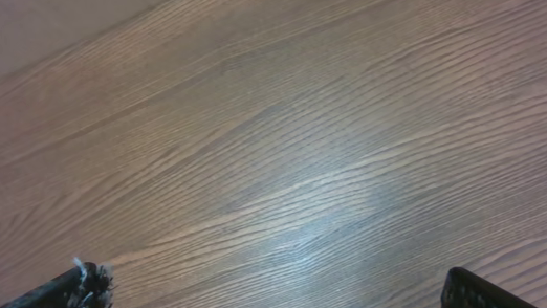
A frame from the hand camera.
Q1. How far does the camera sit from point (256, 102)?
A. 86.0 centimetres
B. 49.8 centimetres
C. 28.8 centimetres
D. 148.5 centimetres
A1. B. 49.8 centimetres

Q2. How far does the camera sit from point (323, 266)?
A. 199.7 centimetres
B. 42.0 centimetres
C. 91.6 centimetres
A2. B. 42.0 centimetres

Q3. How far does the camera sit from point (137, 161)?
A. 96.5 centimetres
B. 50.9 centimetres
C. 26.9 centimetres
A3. B. 50.9 centimetres

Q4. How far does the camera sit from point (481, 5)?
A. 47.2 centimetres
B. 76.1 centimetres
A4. A. 47.2 centimetres

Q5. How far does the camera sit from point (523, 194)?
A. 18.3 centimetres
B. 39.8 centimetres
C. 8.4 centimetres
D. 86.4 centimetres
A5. B. 39.8 centimetres

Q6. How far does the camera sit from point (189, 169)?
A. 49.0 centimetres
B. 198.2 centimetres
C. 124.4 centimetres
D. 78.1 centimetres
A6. A. 49.0 centimetres

